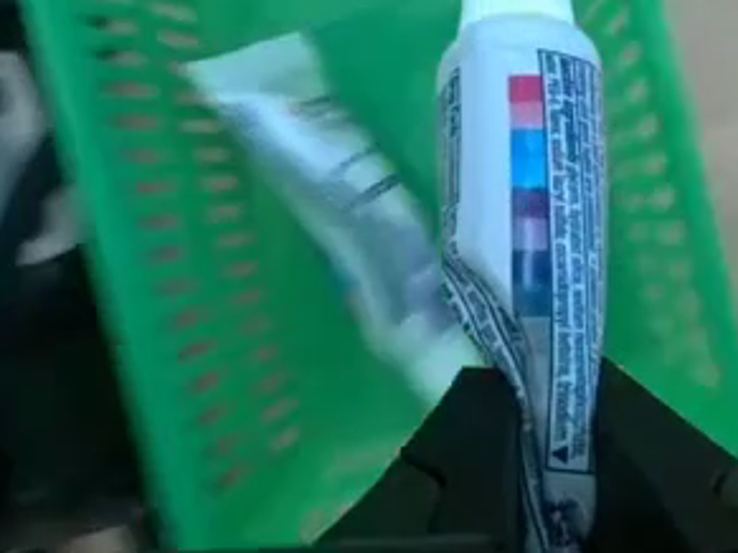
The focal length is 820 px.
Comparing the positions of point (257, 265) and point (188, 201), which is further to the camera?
point (257, 265)

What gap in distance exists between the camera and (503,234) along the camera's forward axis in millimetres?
86

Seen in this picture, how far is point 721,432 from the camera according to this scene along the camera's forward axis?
0.152m

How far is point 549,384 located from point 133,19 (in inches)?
5.41

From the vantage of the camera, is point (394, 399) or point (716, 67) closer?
point (716, 67)

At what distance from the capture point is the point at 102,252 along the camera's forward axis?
163 millimetres

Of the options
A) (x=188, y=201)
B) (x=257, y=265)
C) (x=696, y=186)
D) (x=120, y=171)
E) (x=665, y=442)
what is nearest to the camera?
(x=665, y=442)

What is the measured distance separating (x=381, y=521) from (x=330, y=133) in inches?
5.42

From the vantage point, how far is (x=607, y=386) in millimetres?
94

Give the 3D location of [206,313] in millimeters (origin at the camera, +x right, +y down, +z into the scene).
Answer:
(-36, 8, 193)

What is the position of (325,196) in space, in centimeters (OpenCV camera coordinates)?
(-0.9, -1.8, 19.0)

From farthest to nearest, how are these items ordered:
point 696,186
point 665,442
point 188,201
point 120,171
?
1. point 188,201
2. point 120,171
3. point 696,186
4. point 665,442

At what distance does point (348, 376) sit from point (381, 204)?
0.169 feet

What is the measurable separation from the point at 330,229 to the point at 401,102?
0.038 meters

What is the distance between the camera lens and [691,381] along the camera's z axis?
0.166 m

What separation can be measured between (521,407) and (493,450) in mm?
11

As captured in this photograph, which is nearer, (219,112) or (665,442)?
(665,442)

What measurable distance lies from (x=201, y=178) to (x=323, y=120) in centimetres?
3.2

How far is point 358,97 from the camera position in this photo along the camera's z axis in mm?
207

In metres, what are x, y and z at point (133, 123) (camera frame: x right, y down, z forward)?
(-0.049, -0.032, 0.178)

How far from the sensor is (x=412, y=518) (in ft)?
0.215

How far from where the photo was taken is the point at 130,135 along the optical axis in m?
0.177

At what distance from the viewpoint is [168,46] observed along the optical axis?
19.3 cm
